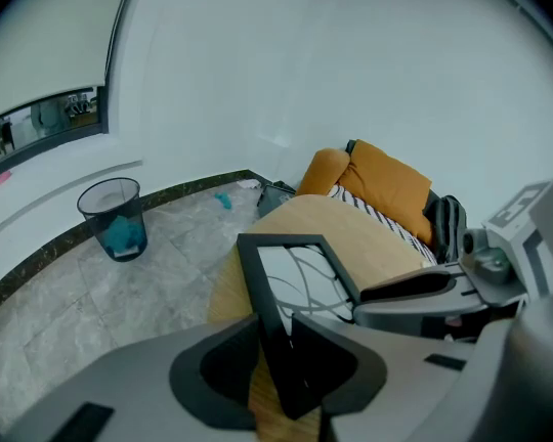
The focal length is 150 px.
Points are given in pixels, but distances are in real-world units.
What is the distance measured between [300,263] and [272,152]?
1.201 m

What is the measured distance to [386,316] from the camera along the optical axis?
88 mm

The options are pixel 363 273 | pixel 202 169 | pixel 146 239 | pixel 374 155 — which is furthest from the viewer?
pixel 202 169

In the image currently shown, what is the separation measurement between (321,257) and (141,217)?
699 millimetres

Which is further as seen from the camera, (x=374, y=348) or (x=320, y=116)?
(x=320, y=116)

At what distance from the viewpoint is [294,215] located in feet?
0.786

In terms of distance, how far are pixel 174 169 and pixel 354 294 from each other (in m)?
0.948

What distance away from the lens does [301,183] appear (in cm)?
55.4

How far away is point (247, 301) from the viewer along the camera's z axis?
0.112 m

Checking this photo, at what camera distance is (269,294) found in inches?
4.48

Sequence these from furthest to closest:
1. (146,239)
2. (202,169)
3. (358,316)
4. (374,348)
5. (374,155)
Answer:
(202,169)
(374,155)
(146,239)
(358,316)
(374,348)

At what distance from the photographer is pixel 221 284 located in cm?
12.1

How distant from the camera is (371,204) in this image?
732 mm

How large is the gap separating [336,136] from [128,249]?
1.322 meters

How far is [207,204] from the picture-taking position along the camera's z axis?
3.019 ft

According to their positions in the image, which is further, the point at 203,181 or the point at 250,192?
the point at 250,192

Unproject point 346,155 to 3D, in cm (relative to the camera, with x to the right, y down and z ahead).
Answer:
(38.5, -37.0, 79.3)

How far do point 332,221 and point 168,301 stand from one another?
0.565 m

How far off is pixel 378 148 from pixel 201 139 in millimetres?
1016

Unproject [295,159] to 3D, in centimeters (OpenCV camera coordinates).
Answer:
(14.9, -49.1, 118.8)

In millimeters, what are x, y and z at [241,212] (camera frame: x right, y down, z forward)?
(-223, -57, 965)

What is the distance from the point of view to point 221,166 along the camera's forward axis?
3.434 ft

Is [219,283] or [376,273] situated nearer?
[219,283]
